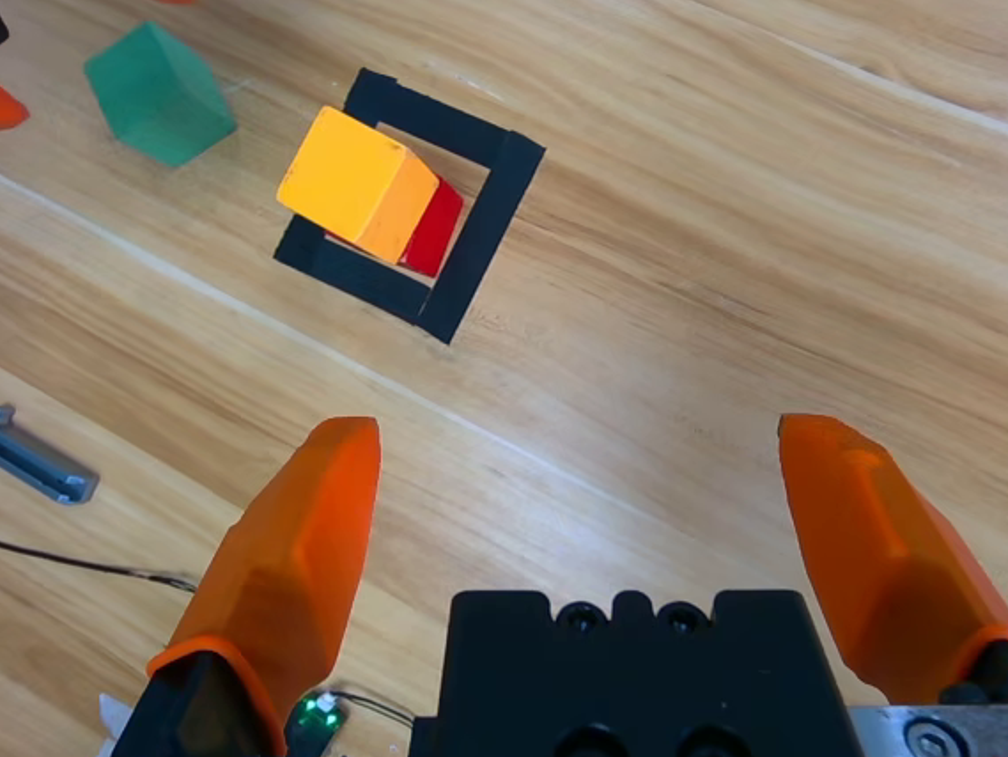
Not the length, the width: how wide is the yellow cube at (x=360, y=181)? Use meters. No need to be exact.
0.05 m.

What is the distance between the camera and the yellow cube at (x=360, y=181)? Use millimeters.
252 mm.

